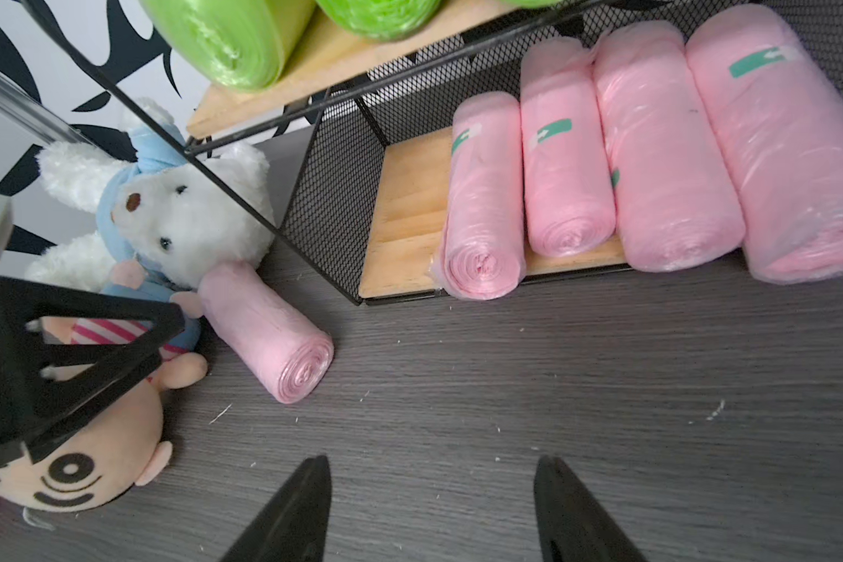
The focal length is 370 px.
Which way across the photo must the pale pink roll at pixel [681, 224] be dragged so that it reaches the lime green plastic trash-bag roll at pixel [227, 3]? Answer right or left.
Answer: left
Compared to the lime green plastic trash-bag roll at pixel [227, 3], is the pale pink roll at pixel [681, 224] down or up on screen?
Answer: down
